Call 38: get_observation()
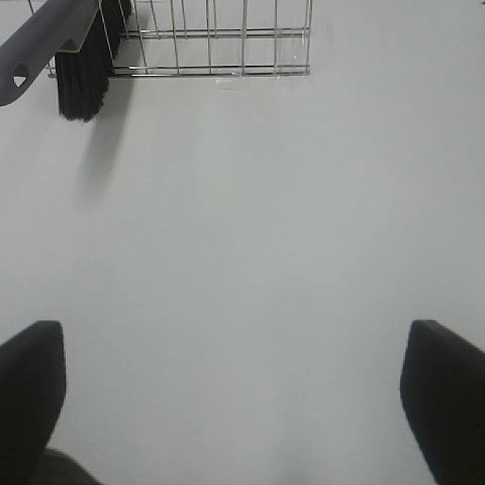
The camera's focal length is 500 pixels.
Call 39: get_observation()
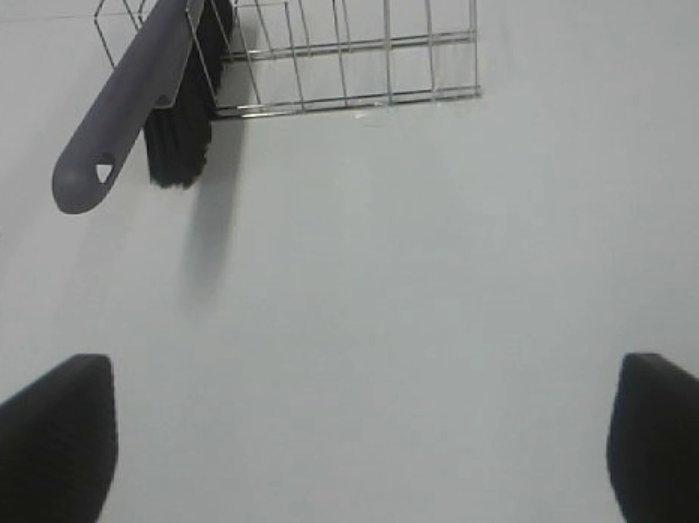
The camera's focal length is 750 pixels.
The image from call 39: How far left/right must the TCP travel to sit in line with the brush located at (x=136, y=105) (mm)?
136 mm to the left
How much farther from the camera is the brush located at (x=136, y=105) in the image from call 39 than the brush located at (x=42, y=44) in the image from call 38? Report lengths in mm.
71 mm
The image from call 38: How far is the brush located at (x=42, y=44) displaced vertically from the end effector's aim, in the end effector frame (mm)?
62 mm up
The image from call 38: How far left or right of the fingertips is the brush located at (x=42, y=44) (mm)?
146 mm to the left
